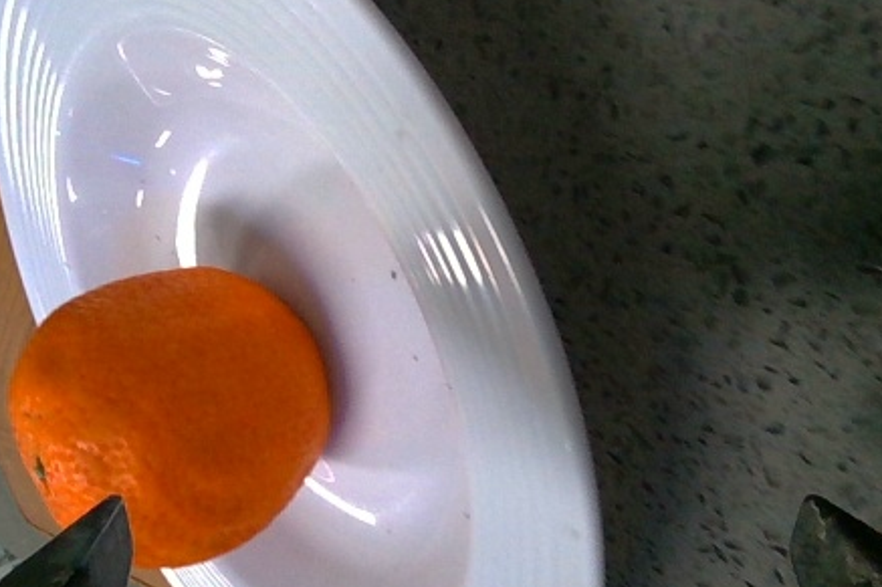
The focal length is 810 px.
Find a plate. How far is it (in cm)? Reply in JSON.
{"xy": [204, 99], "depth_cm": 17.8}
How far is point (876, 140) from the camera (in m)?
0.099
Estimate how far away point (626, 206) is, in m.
0.127
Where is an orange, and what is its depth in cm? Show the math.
Pixel: (168, 392)
Endpoints: (37, 482), (315, 343)
Apparent size = √((315 - 37)² + (482 - 343)²) = 311 px
Actual size ≈ 7.0 cm
Distance from the camera = focal length · actual size / apparent size = 810 · 7.0 / 311 = 18.2 cm
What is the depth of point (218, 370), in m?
0.175
